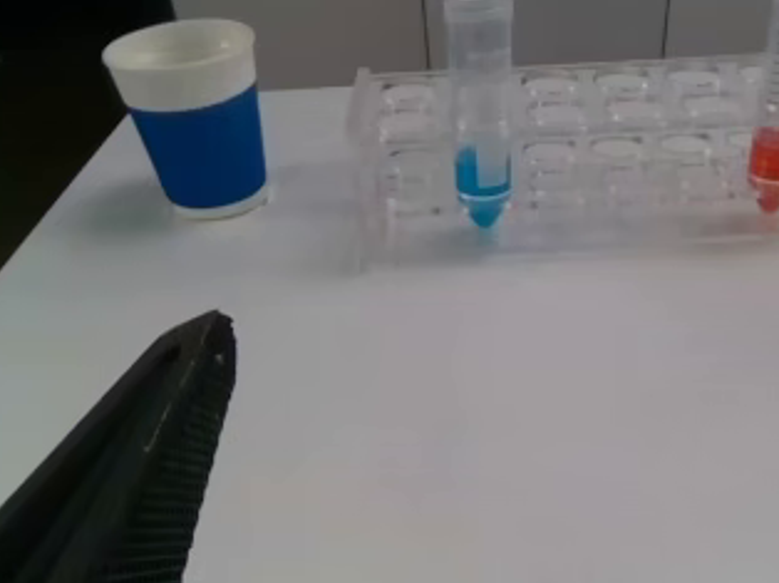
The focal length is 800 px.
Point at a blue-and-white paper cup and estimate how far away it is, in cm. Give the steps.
Location: (184, 73)
Opposite edges: (177, 23), (194, 216)
Size in pixels = sqrt((194 - 177)^2 + (216 - 23)^2) = 194 px
Physical size ≈ 10.6 cm
Distance = focal length * physical size / size in pixels = 800 * 10.6 / 194 = 43.7 cm
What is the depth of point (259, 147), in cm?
45.6
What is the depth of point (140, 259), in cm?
43.4
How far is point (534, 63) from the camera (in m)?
1.375
